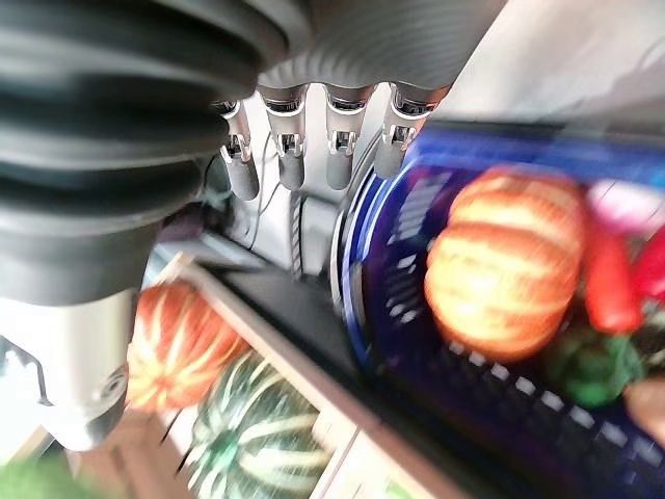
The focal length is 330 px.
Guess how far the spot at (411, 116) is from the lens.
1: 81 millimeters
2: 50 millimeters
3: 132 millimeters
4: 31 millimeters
3

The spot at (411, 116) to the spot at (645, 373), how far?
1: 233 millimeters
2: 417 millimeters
2

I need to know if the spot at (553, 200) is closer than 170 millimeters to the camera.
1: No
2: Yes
1

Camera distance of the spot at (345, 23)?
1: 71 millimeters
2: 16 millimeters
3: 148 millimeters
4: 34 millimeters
1

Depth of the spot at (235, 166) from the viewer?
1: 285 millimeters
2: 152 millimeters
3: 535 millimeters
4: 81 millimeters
2

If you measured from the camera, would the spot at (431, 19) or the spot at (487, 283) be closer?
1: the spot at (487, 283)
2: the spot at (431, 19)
2

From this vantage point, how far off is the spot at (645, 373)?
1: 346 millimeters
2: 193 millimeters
1

